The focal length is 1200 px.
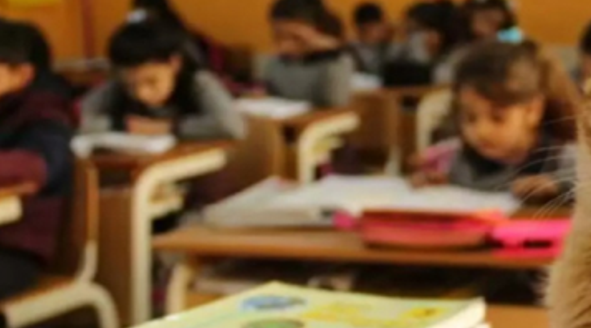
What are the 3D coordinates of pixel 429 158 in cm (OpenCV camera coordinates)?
(37, -2, 331)

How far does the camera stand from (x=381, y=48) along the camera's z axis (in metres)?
6.99

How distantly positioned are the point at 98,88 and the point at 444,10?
245 centimetres

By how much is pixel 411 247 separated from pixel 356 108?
9.39 ft

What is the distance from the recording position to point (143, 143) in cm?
365

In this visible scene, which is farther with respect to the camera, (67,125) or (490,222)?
(67,125)

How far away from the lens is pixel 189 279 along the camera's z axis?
2.49 metres

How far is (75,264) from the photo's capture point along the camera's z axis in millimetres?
3338

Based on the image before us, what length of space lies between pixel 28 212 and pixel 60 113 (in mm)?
357

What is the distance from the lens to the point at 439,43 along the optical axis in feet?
21.5

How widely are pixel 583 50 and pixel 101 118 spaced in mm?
1899

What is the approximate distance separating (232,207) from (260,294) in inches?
52.4

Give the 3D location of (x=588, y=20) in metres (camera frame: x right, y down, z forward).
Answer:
(1.65, -0.81, 6.68)

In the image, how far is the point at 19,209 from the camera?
2945mm

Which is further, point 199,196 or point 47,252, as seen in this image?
point 199,196

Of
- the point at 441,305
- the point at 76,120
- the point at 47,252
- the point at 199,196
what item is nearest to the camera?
the point at 441,305

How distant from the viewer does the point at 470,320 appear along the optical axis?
124 centimetres

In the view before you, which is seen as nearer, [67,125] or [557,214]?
[557,214]

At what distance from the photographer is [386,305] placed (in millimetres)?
1258

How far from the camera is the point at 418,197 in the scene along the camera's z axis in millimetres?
2466

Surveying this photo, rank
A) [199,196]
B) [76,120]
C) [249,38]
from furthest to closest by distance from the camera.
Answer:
[249,38], [76,120], [199,196]

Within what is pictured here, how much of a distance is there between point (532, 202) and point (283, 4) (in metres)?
3.62

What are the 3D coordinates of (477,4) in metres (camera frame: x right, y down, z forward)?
(0.96, -0.85, 6.30)
